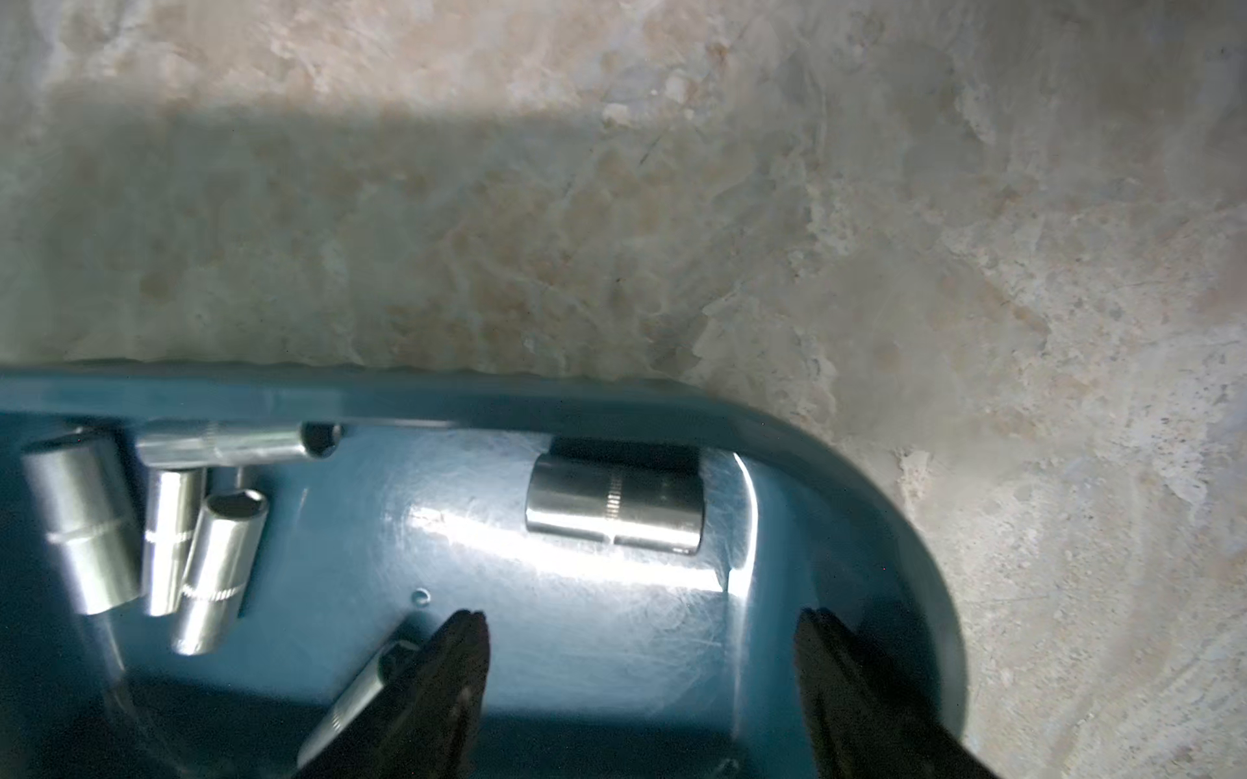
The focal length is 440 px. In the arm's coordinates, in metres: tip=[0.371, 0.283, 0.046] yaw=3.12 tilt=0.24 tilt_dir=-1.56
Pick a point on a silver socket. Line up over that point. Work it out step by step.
Silver socket: pixel (231, 515)
Spot straight below the gripper: (636, 560)
Offset right in the picture ≈ -0.118 m
Offset up in the picture ≈ 0.007 m
Picture right, in the arm's axes = (cos(yaw), sin(yaw)) = (cos(3.12), sin(3.12)) = (-1.000, 0.022)
Picture up, in the arm's axes = (-sin(yaw), cos(yaw)) = (-0.022, -1.000)
Move = offset right * picture right + offset up * picture up = -0.118 * (-1.000, 0.022) + 0.007 * (-0.022, -1.000) = (0.118, -0.010) m
New position = tip + move = (0.371, 0.283) + (0.118, -0.010) = (0.489, 0.273) m
Length of the move = sqrt(0.118^2 + (-0.010)^2) = 0.118 m
Already lined up (within 0.02 m)? 0.118 >= 0.02, so no
